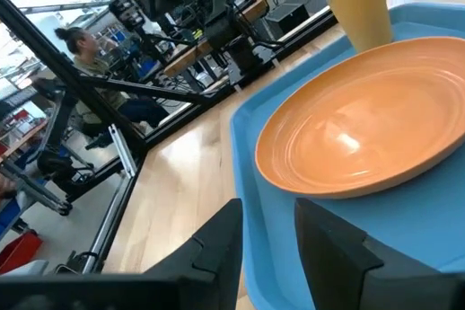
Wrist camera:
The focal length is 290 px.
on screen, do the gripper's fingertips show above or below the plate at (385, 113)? below
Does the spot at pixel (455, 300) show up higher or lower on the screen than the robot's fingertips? lower
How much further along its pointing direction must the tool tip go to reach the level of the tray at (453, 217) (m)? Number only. 0.088
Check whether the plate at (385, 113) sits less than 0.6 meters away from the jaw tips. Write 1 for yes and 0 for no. 1
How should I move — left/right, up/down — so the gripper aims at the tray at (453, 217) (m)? right: 0.141, down: 0.056
